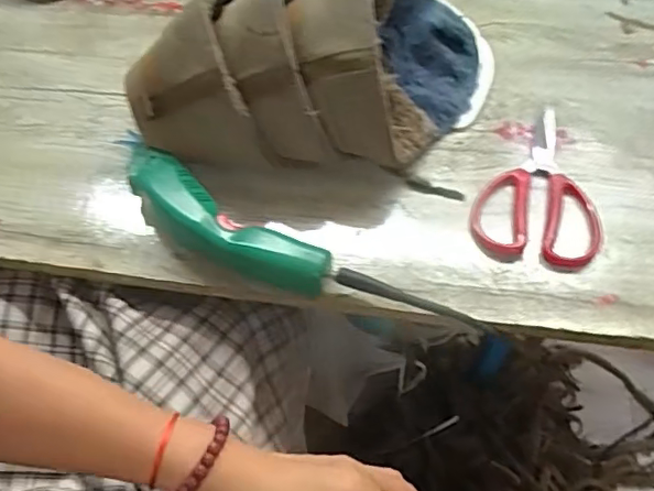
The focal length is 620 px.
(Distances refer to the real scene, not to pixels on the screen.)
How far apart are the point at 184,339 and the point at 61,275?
12.7cm

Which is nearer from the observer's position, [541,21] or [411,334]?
[541,21]

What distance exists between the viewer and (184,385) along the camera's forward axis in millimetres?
486

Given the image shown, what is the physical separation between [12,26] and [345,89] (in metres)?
0.475

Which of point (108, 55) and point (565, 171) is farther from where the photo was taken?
point (108, 55)

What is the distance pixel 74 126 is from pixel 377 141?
0.314m

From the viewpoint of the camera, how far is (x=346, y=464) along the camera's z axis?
0.387 metres

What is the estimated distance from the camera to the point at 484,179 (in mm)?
574

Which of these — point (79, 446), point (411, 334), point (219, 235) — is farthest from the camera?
point (411, 334)

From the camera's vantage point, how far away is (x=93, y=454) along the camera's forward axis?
36.1 cm

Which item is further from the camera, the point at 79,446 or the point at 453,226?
the point at 453,226

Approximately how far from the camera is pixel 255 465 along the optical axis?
368 mm

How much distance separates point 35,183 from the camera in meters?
0.586

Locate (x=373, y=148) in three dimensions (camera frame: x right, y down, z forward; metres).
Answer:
(0.041, -0.085, 0.543)

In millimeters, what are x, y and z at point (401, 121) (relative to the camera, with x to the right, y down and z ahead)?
(70, -117, 584)

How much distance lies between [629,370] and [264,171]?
788mm

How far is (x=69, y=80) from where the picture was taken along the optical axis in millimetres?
668

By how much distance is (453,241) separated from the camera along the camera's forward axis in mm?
534

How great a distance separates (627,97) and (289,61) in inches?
14.56

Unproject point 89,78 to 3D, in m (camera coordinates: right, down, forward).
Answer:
(-0.257, -0.181, 0.671)

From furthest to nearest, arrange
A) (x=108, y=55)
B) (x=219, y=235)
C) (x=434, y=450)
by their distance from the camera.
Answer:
(x=434, y=450) > (x=108, y=55) > (x=219, y=235)

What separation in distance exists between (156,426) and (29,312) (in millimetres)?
247

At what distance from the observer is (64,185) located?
58.2cm
